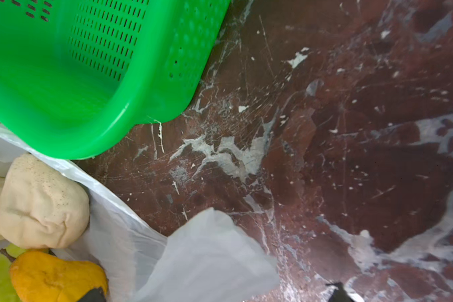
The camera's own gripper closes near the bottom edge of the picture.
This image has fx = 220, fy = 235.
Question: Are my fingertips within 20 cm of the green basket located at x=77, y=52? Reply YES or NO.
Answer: NO

